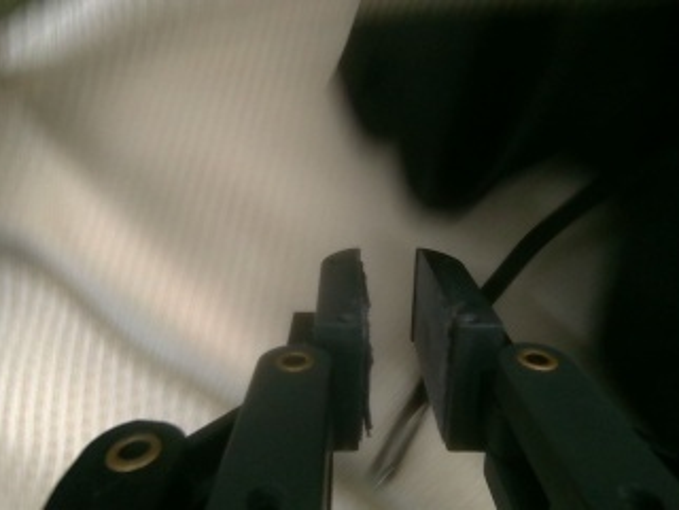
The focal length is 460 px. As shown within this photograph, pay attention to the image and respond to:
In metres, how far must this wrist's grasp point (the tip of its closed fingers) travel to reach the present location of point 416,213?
0.028

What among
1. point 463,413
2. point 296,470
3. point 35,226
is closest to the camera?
point 296,470

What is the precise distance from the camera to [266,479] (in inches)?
1.93

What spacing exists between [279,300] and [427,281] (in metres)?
0.048

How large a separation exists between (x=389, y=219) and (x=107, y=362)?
8.5cm

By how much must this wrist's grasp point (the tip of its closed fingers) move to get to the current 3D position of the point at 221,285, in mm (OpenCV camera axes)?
(-43, 2, 18)

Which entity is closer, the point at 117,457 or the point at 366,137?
the point at 117,457

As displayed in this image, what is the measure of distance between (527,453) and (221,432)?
0.041 m

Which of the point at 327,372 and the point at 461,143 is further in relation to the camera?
the point at 461,143

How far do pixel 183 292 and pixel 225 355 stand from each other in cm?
2.2

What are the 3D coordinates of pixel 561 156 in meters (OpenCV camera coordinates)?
(0.066, -0.029, 0.135)

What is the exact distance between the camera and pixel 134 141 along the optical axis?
0.142 metres

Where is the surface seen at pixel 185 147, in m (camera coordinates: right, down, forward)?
(-0.047, -0.033, 0.142)

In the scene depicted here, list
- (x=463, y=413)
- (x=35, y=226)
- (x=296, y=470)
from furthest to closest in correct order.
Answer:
(x=35, y=226)
(x=463, y=413)
(x=296, y=470)

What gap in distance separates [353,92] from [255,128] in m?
0.032

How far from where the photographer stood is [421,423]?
117 mm

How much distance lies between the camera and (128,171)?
140mm

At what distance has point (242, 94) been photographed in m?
0.146

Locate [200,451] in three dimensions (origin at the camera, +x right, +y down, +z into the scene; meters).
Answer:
(-0.018, 0.026, 0.061)

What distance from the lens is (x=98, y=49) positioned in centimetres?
14.8

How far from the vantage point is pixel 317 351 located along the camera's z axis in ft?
0.237

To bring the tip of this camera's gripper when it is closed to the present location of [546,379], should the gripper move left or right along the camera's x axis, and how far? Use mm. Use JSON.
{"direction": "right", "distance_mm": 19}

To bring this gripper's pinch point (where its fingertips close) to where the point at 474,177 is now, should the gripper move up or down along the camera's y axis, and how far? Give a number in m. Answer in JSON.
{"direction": "up", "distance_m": 0.029}

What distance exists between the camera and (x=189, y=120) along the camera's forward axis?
144mm

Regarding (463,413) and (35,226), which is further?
(35,226)

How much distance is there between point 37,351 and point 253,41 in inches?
4.35

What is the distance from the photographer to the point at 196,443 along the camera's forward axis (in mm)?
62
